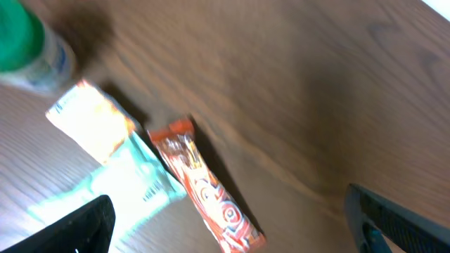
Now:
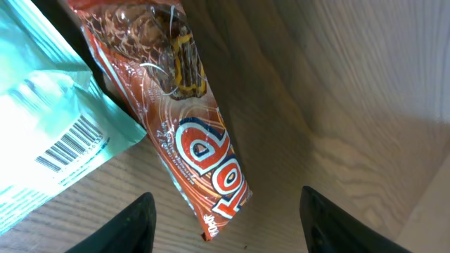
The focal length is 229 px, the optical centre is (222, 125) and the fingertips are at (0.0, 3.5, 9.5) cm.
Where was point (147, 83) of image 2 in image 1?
[181, 164]
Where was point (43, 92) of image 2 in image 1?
[143, 171]
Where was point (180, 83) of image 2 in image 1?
[192, 161]
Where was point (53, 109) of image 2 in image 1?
[146, 177]
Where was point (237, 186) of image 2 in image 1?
[238, 221]
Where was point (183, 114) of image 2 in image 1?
[197, 176]
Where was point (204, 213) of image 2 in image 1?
[220, 240]
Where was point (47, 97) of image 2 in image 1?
[144, 172]
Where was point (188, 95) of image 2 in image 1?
[196, 167]
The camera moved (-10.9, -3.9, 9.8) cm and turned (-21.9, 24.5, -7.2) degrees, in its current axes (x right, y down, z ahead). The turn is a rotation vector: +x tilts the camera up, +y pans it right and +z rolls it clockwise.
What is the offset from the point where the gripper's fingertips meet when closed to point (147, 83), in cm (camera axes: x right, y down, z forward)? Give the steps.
Match in image 1: (181, 164)
Lens distortion: small
Without the rotation = (181, 164) rotated by (21.9, -24.5, 7.2) degrees = (61, 59)
Shift in x = 61 − 147 = -86 px
Pixels from centre = 61 − 222 = -161 px
Depth = (focal length × move right − pixels from centre × move ahead) / shift = (229 × (-10.9) − (-161) × 9.8) / (-86) = (-2496.1 − (-1577.8)) / (-86) = -918.3 / (-86) = 10.7 cm
Right of the camera = (x − centre x) × depth / focal length = (147 − 222) × 10.7 / 229 = -3.5 cm
Down from the camera = (y − centre y) × depth / focal length = (83 − 125) × 10.7 / 229 = -2.0 cm
Offset = (right, down, depth) − fingertips = (-3.5, -2.0, 10.7) − (0.0, 3.5, 9.5) = (-3.5, -5.5, 1.2) cm
Between the fingers? no
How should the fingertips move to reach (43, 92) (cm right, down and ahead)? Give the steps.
Match in image 1: (143, 171)
Lens distortion: small
Without the rotation = (143, 171) rotated by (21.9, -24.5, 7.2) degrees = (2, 60)
Shift in x = 2 − 43 = -41 px
Pixels from centre = 2 − 222 = -220 px
Depth = (focal length × move right − pixels from centre × move ahead) / shift = (229 × (-10.9) − (-220) × 9.8) / (-41) = (-2496.1 − (-2156)) / (-41) = -340.1 / (-41) = 8.3 cm
Right of the camera = (x − centre x) × depth / focal length = (43 − 222) × 8.3 / 229 = -6.5 cm
Down from the camera = (y − centre y) × depth / focal length = (92 − 125) × 8.3 / 229 = -1.2 cm
Offset = (right, down, depth) − fingertips = (-6.5, -1.2, 8.3) − (0.0, 3.5, 9.5) = (-6.5, -4.7, -1.2) cm
Between the fingers? no
